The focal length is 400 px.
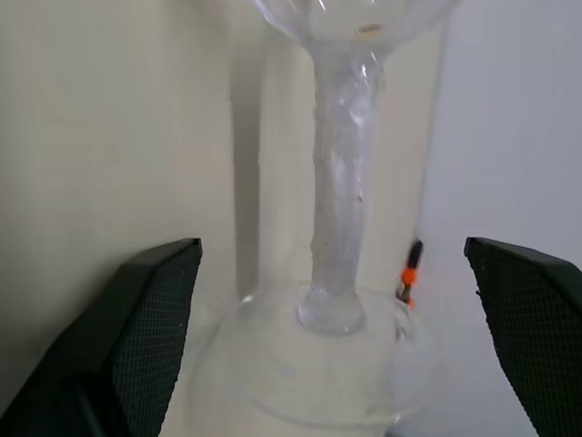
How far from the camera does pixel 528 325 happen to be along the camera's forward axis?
75mm

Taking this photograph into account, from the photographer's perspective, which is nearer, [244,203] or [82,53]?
[82,53]

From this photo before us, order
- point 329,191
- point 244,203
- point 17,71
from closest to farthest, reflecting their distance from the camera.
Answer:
point 17,71
point 329,191
point 244,203

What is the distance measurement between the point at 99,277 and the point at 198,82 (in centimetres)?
5.4

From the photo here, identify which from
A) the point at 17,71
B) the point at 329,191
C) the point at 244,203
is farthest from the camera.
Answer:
the point at 244,203

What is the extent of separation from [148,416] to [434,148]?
0.57 meters

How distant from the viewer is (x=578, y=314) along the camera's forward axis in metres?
0.06

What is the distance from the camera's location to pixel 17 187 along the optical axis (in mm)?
67

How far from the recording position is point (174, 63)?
3.71 inches

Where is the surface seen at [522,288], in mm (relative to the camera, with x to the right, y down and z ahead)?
(46, 14, 77)

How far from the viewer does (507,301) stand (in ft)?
0.27

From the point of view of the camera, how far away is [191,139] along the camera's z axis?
0.10 metres

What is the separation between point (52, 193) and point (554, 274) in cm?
9.3

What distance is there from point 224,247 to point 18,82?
75mm

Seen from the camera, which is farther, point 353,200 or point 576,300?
point 353,200

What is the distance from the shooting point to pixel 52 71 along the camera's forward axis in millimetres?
69

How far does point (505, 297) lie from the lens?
83 millimetres

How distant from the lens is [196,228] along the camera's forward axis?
11.2cm

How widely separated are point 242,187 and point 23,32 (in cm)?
7.6

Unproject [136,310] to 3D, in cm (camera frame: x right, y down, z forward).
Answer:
(-2.5, 1.5, 6.3)

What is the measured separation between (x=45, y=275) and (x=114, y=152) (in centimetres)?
2.8

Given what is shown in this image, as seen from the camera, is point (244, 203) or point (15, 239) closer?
point (15, 239)

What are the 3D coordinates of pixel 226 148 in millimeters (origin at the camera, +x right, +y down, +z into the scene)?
(-20, -21, 119)
